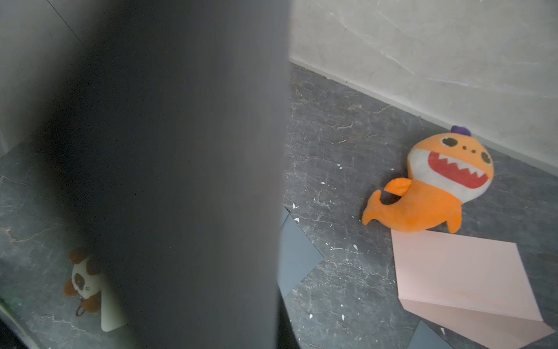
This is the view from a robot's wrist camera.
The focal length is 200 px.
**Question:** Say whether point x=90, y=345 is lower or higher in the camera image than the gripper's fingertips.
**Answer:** lower

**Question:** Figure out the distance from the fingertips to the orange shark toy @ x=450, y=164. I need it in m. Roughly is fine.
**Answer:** around 0.37 m

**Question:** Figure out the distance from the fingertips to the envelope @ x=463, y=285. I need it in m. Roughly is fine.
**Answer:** around 0.42 m

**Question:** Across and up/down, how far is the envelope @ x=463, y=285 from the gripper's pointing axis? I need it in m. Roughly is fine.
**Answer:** 0.32 m to the right, 0.21 m down

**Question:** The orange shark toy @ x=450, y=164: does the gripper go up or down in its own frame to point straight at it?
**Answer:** down

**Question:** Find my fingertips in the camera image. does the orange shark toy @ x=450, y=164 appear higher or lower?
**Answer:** higher

